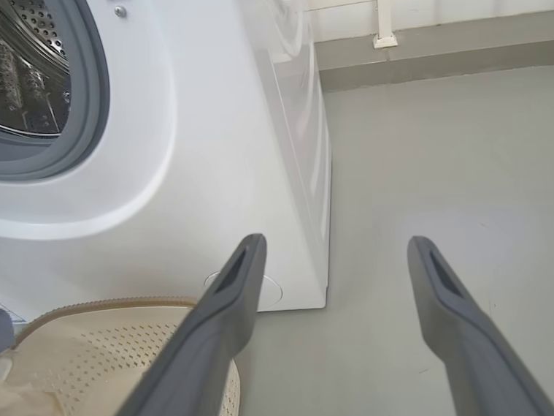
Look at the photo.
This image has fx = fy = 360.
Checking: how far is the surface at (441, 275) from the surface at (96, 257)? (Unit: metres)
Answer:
0.471 metres
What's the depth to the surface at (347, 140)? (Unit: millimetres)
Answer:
816 millimetres
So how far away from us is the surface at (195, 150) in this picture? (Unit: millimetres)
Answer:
337 millimetres
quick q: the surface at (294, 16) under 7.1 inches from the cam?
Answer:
nope
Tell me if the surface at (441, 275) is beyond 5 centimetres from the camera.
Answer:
yep
